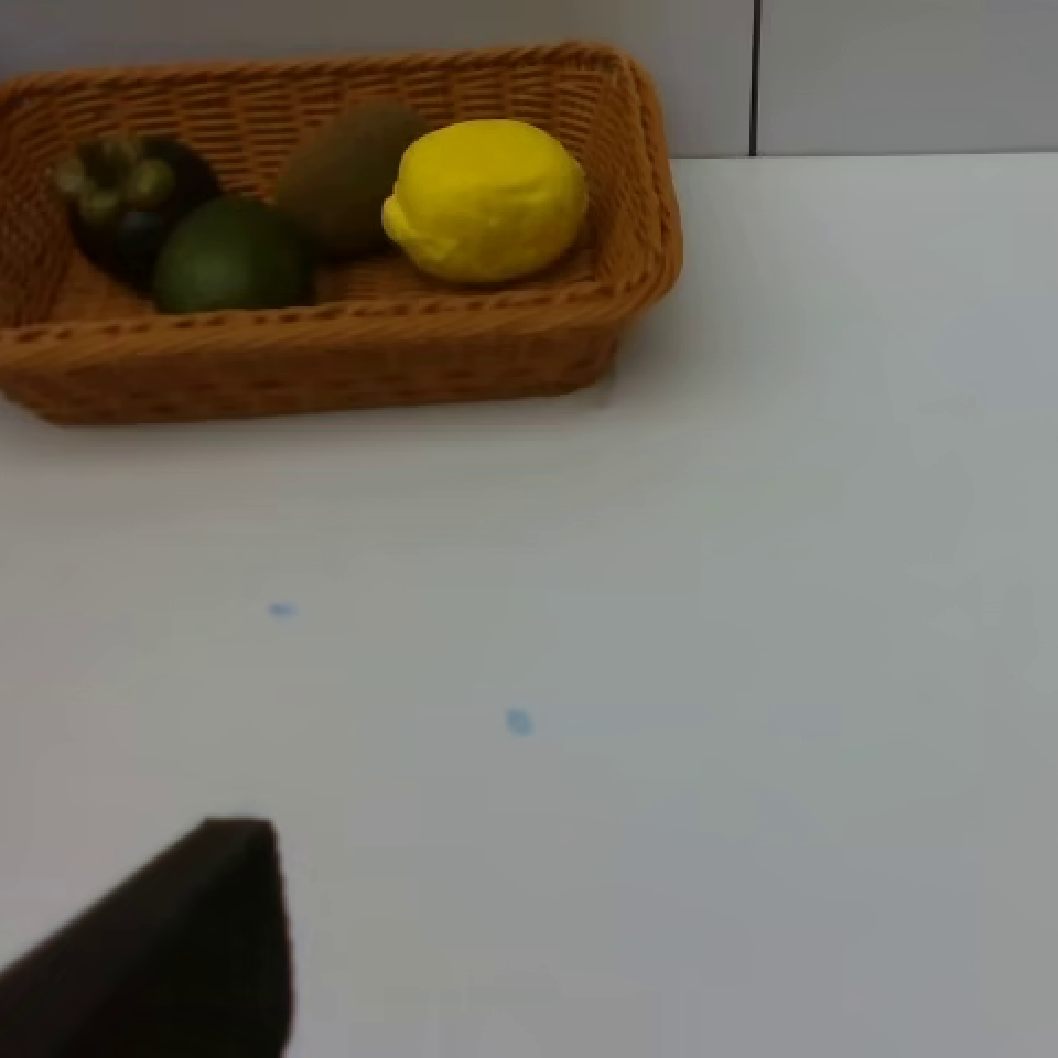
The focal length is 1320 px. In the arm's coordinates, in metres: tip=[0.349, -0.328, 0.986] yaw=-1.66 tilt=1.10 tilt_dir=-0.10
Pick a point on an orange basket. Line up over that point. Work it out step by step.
Orange basket: pixel (87, 353)
Where the gripper would land: below the image
Error right in the image ≈ -0.212 m
Error up in the image ≈ 0.298 m
Image right, in the arm's axes = (cos(yaw), sin(yaw)) = (cos(-1.66), sin(-1.66)) = (-0.089, -0.996)
Image up, in the arm's axes = (-sin(yaw), cos(yaw)) = (0.996, -0.089)
Move = error right * image right + error up * image up = -0.212 * (-0.089, -0.996) + 0.298 * (0.996, -0.089) = (0.316, 0.185) m
Goal = tip + move = (0.349, -0.328) + (0.316, 0.185) = (0.665, -0.143) m
Length of the move = sqrt(0.316^2 + 0.185^2) = 0.366 m
Lined up before the move (within 0.02 m)? 0.366 >= 0.02, so no
